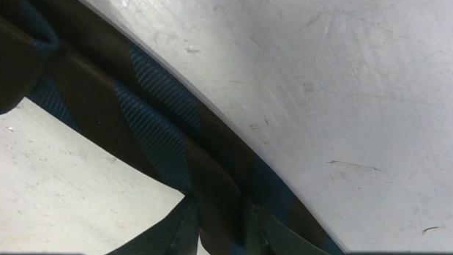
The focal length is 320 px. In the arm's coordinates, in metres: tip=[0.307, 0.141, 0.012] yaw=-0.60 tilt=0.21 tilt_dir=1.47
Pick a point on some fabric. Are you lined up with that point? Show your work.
Fabric: pixel (16, 42)
Where the gripper would land: (220, 200)
Gap right in the image ~ -0.052 m
Gap up in the image ~ 0.080 m
Image right, in the arm's axes = (cos(yaw), sin(yaw)) = (cos(-0.60), sin(-0.60)) = (0.825, -0.565)
Image up, in the arm's axes = (-sin(yaw), cos(yaw)) = (0.565, 0.825)
Move = gap right * image right + gap up * image up = -0.052 * (0.825, -0.565) + 0.080 * (0.565, 0.825) = (0.002, 0.095) m
Target = tip + move = (0.307, 0.141) + (0.002, 0.095) = (0.309, 0.236) m
Length of the move = sqrt(0.002**2 + 0.095**2) = 0.095 m
Lined up (within 0.02 m)? 0.095 >= 0.02, so no
